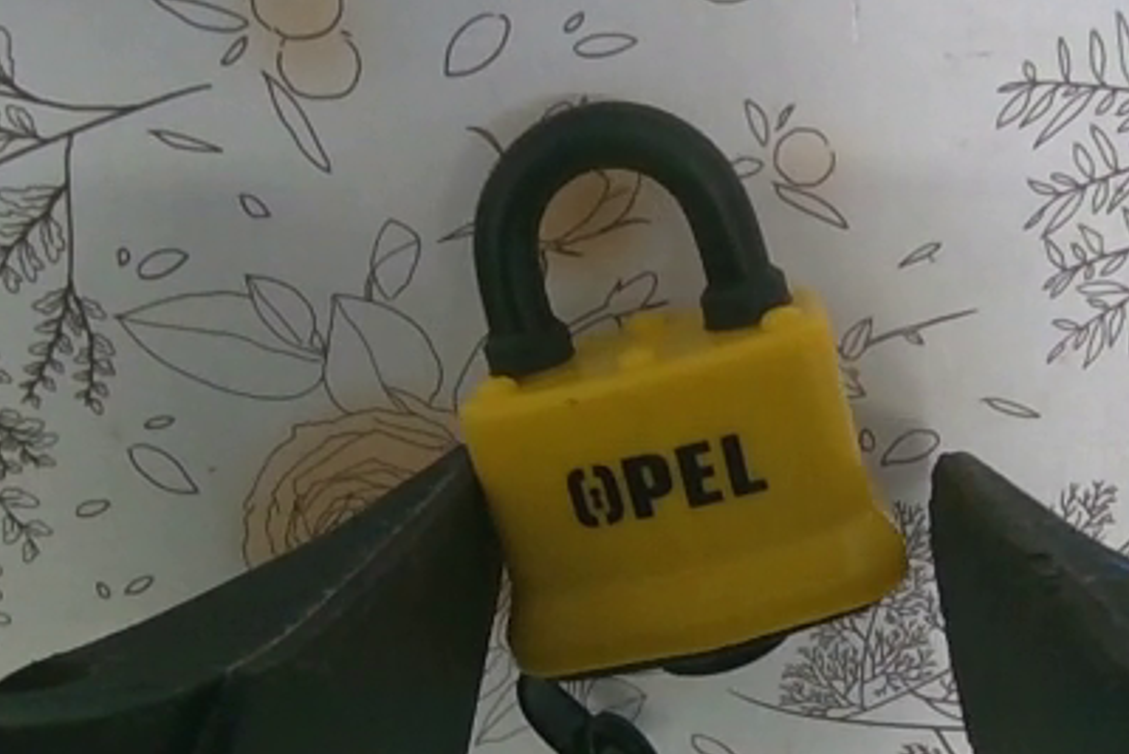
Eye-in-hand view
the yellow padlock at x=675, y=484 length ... 6.3 centimeters.
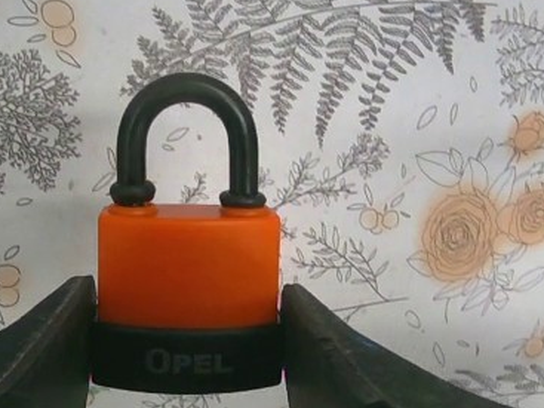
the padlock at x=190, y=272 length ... 7.2 centimeters.
